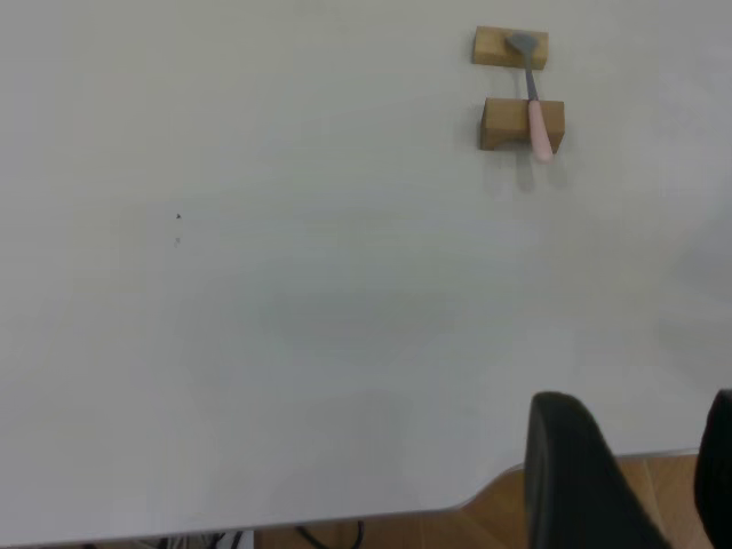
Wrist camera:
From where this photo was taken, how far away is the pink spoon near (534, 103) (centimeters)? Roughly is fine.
about 54 cm

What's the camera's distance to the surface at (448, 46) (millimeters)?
about 602 mm

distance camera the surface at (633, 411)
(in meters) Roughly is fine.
about 0.47 m

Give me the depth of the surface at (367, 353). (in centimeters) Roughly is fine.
about 49 cm

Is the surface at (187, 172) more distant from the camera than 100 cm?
nope

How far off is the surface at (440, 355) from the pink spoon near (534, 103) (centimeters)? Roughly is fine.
about 21 cm

